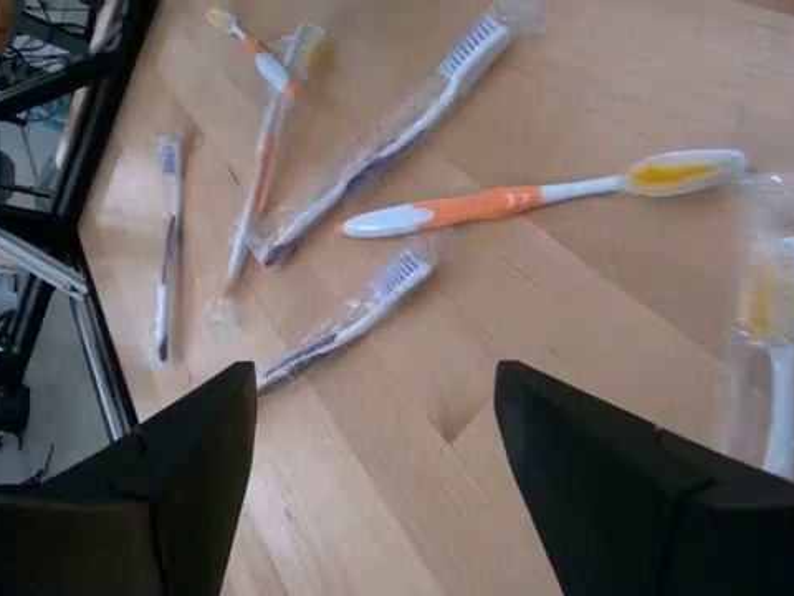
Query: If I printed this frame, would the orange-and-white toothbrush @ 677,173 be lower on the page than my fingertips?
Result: no
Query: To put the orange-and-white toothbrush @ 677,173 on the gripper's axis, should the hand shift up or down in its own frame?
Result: up
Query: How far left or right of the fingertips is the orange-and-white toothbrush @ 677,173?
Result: right by 3.8 inches
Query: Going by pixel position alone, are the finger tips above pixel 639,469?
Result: yes
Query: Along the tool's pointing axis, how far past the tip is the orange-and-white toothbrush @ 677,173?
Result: 2.9 inches
